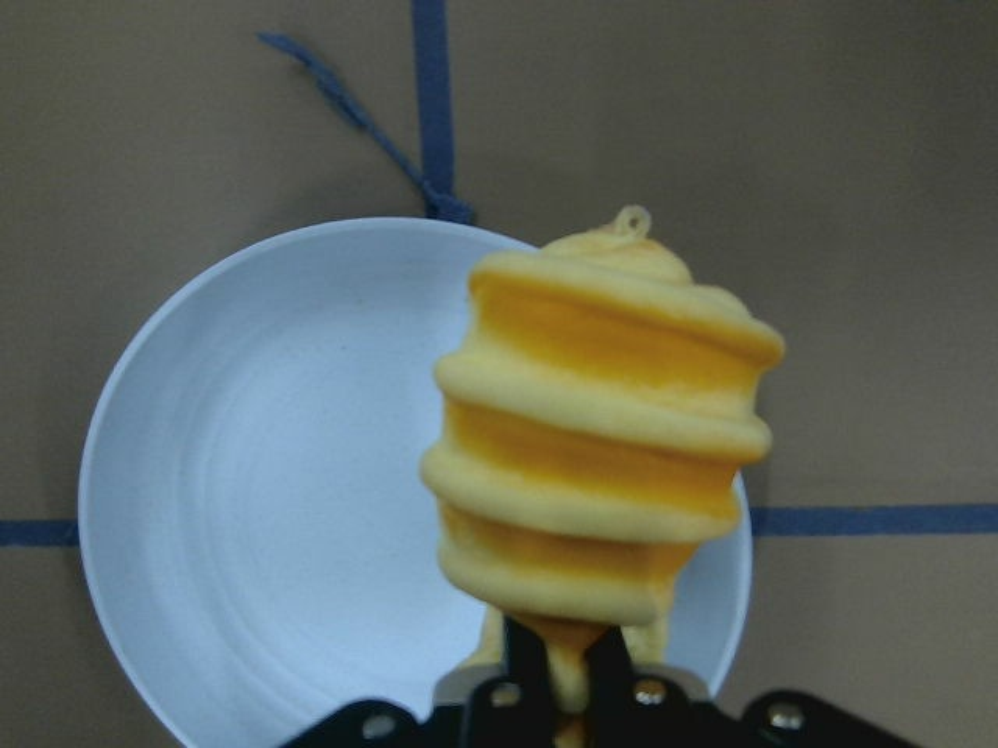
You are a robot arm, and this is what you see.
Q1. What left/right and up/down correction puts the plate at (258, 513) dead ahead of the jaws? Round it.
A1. 0.09 meters left, then 0.00 meters up

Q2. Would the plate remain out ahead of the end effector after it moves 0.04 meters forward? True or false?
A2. true

